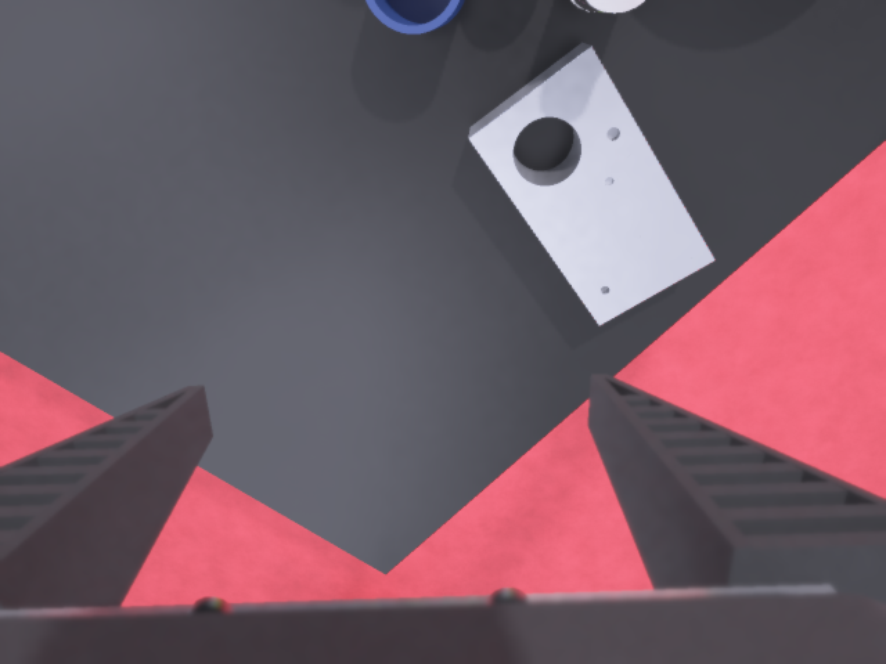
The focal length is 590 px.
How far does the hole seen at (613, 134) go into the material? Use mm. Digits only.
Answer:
7
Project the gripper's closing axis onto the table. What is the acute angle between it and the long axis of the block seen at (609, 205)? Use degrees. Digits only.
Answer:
54
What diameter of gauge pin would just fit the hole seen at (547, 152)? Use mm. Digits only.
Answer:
46
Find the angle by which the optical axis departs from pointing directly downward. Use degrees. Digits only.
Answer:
29
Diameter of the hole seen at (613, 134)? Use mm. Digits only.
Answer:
9
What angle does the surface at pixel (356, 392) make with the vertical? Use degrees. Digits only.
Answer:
90
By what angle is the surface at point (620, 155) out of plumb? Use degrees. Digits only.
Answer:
90
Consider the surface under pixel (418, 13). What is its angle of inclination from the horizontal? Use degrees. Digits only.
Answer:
0
